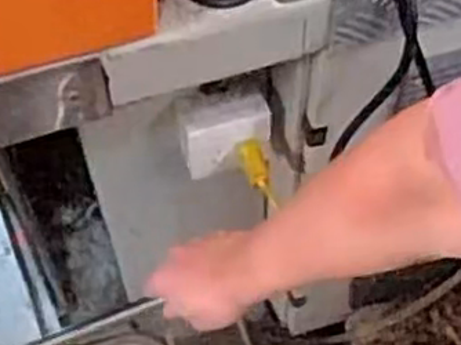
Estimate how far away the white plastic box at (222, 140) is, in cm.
91.6
